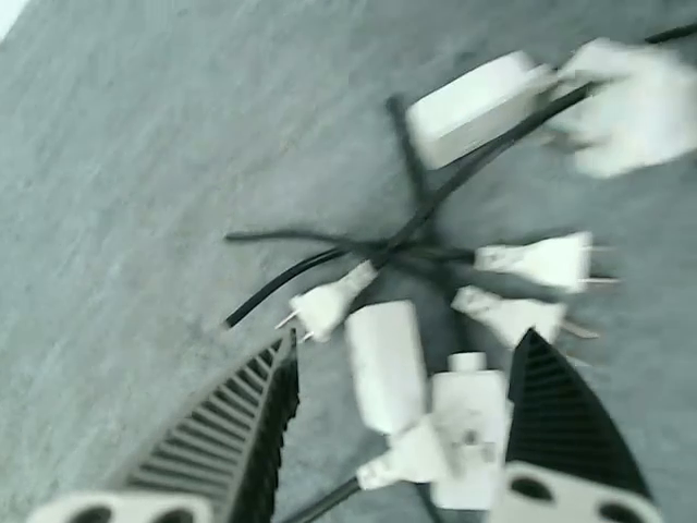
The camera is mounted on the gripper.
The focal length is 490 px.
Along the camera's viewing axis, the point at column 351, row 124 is 224 mm out.
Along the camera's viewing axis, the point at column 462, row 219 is 205 mm out.
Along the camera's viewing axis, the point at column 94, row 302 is 247 mm out.
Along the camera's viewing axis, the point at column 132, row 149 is 254 mm out.
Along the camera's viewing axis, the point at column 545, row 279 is 186 mm out.
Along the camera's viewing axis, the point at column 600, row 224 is 191 mm out.
